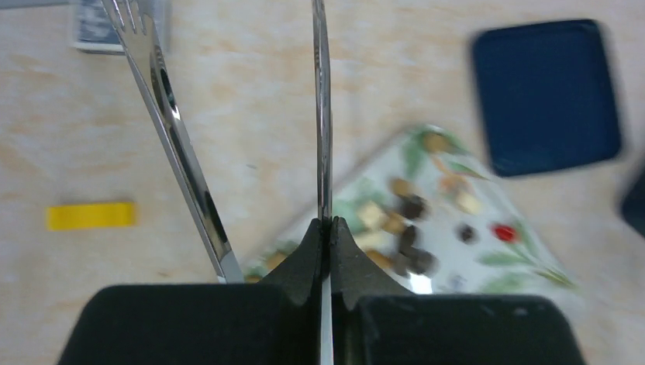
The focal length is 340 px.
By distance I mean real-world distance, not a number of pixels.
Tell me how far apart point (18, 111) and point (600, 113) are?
687 millimetres

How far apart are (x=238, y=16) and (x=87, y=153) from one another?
0.738ft

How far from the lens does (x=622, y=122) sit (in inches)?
16.73

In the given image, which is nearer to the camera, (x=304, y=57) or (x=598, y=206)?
(x=304, y=57)

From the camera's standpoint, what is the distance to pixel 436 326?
0.031 m

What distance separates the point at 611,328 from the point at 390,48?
44.8 cm

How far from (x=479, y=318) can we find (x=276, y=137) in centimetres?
36.3

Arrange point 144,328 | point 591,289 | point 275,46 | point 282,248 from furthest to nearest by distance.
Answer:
point 591,289
point 275,46
point 282,248
point 144,328

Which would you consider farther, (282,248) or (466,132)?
(466,132)

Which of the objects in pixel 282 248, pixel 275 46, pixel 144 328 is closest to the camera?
pixel 144 328

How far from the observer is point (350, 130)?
0.391 metres

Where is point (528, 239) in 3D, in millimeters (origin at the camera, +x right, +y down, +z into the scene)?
(248, 69, 395)

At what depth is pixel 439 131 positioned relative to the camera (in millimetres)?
384

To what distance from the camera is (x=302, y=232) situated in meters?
0.373

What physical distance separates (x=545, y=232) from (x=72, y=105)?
0.570 meters

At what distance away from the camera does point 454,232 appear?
392 mm

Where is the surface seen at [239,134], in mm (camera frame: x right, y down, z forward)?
(-93, -54, 379)

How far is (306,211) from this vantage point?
38.2cm

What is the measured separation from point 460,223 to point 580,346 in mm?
216

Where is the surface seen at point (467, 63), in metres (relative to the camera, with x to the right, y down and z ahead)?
(0.179, -0.147, 0.409)

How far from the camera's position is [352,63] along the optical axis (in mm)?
395

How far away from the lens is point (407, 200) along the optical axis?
1.213 feet
